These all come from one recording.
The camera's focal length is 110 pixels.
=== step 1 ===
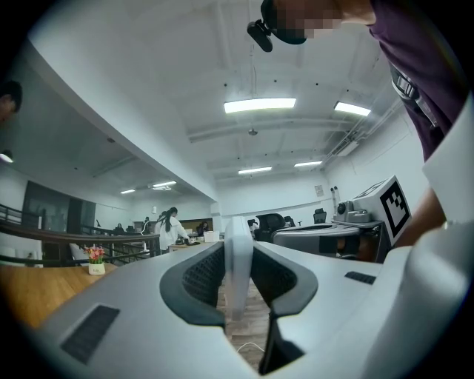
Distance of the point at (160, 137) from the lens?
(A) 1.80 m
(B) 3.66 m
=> A
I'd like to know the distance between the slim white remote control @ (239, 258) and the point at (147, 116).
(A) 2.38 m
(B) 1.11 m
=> A
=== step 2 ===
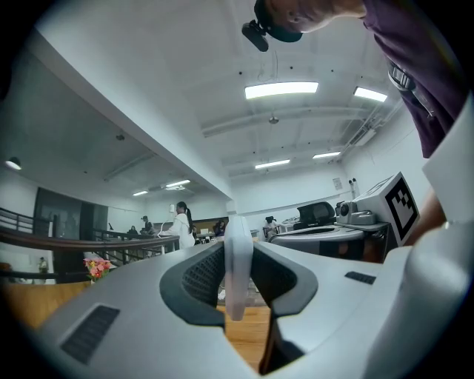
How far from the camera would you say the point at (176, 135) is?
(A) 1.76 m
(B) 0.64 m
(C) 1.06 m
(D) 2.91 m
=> A
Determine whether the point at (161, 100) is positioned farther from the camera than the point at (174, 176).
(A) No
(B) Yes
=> A
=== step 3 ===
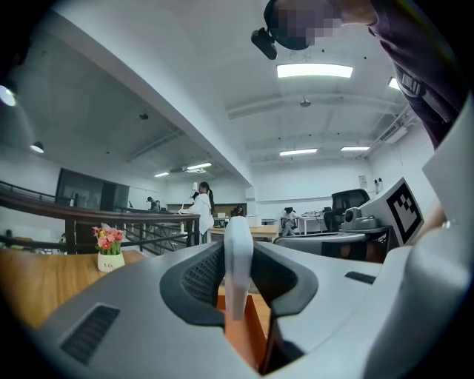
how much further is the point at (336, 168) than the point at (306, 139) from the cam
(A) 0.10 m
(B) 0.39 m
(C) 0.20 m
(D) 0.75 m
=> D
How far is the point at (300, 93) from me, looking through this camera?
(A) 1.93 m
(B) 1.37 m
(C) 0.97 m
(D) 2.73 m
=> A
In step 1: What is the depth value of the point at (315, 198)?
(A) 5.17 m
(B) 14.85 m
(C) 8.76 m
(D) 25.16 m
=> A
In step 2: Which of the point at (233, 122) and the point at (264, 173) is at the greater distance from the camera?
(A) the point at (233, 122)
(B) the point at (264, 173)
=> B
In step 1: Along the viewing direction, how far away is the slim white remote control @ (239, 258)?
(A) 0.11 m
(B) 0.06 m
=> A
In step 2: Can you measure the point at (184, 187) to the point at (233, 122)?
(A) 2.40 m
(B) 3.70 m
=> B
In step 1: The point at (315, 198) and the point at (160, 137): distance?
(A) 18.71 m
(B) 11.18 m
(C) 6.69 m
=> C
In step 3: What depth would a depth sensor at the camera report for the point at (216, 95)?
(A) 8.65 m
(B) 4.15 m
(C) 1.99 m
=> C
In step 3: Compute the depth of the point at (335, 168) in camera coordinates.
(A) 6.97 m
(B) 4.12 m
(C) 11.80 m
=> B
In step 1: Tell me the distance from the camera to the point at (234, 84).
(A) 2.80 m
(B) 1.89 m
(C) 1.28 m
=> B
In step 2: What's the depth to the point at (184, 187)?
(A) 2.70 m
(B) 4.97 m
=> B
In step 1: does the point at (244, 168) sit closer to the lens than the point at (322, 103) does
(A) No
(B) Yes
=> A
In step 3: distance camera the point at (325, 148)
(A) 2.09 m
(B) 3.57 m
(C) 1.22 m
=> B
